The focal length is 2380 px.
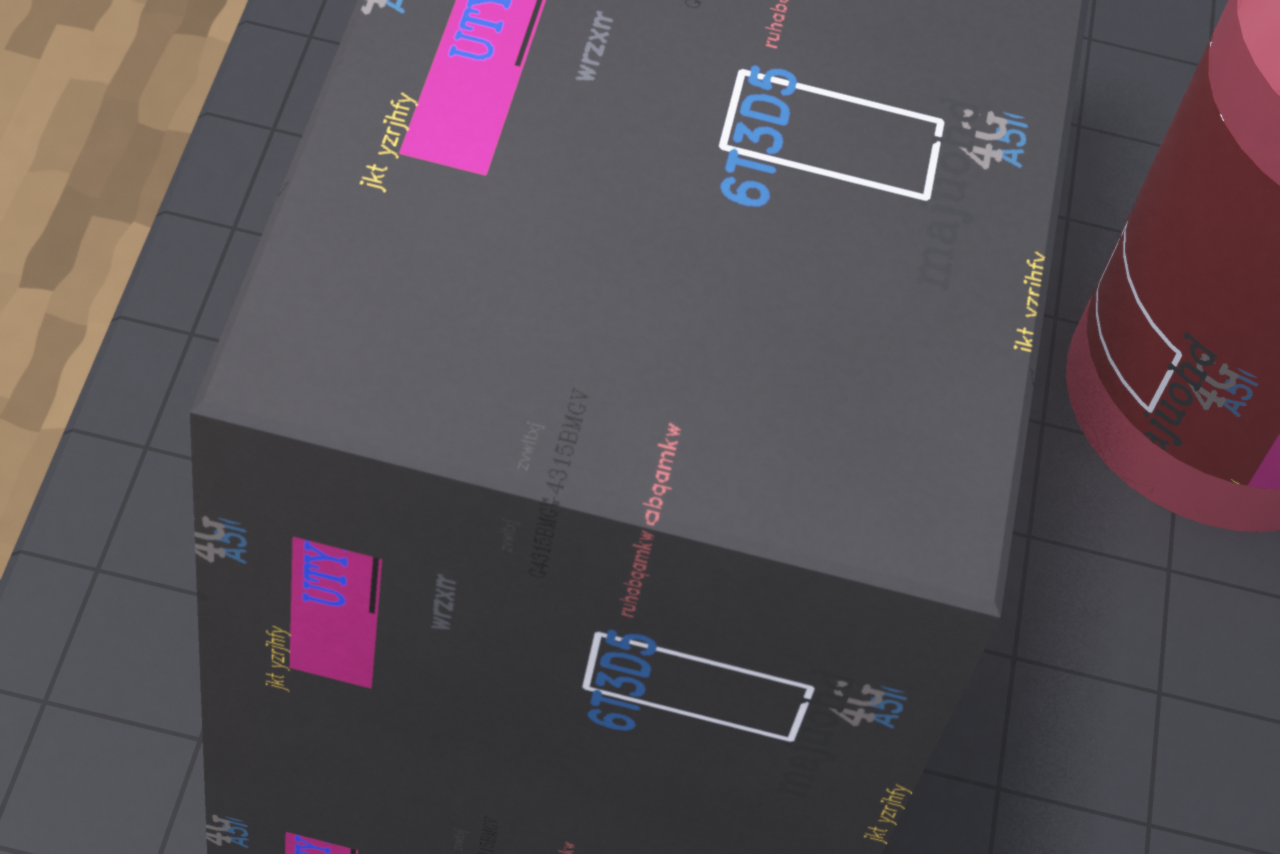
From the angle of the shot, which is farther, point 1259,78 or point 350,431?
point 1259,78

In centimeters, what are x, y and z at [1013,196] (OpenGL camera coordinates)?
(3.3, 2.0, -20.8)

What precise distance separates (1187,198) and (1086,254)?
0.267ft

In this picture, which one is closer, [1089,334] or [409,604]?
[409,604]

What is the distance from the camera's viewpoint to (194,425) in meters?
0.186

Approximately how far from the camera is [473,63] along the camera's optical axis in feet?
0.685

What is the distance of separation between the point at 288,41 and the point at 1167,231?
0.625 ft

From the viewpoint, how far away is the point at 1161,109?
1.717 feet

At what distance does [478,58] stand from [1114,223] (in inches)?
12.38

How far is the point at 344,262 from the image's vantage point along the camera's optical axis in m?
0.194

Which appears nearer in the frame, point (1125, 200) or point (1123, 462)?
point (1123, 462)

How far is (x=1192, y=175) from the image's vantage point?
0.412 m

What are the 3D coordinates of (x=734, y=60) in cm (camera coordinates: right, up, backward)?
(0.8, 3.3, -21.3)

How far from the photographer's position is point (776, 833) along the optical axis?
8.66 inches

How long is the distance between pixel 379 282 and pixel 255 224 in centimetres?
28.5

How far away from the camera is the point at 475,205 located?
20.0 centimetres

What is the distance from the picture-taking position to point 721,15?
0.709ft

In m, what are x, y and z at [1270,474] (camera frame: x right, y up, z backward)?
(0.118, -0.009, -0.444)

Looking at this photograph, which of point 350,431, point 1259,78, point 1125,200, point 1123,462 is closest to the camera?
point 350,431

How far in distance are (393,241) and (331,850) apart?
0.076 metres

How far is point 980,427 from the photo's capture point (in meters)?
0.193

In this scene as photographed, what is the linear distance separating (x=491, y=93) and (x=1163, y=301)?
0.247 metres

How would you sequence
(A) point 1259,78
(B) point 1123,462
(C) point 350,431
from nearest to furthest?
1. (C) point 350,431
2. (A) point 1259,78
3. (B) point 1123,462
